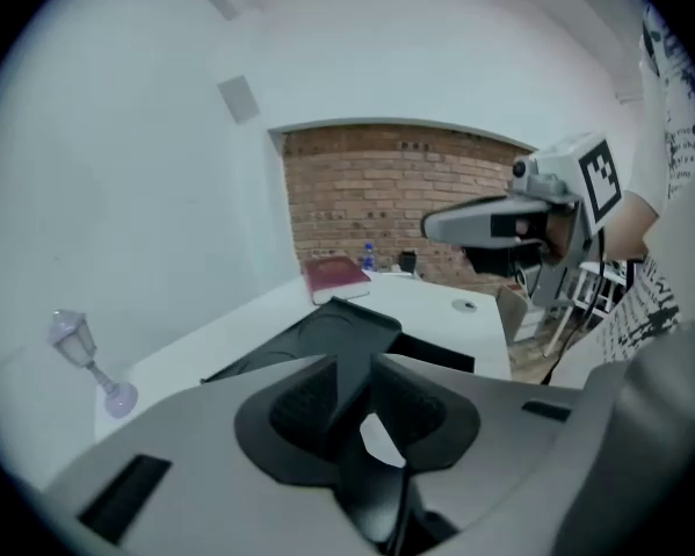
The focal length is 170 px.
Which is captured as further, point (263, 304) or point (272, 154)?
point (272, 154)

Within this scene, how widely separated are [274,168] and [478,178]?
1416 millimetres

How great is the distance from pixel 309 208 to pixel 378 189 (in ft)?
1.63

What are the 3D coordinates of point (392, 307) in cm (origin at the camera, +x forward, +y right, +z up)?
(47.3, 12.4, -8.1)

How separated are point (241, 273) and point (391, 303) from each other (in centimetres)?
88.6

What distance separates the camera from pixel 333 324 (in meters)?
0.30

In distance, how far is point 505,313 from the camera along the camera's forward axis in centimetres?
123.6

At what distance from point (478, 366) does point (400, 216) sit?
1.07 meters

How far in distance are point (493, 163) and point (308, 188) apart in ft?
4.56

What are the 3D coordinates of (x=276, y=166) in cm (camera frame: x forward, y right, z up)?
(97.4, -46.2, 71.4)

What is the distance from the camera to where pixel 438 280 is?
1.33m

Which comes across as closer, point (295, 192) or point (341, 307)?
point (341, 307)

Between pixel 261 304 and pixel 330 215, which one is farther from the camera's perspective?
pixel 330 215

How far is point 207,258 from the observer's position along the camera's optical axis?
2.251ft

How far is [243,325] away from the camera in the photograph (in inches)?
16.14

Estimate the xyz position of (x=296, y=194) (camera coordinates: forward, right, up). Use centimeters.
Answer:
(112.8, -35.9, 58.0)

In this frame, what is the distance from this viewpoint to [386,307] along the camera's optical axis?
477 mm

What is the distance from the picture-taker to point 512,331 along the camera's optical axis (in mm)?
1124

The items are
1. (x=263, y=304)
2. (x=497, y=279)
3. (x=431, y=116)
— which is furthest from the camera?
(x=497, y=279)

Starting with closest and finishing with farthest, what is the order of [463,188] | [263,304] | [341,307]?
[341,307] < [263,304] < [463,188]

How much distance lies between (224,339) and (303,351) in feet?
0.85

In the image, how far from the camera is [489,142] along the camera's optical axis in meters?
0.85

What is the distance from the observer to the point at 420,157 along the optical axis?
3.176 feet
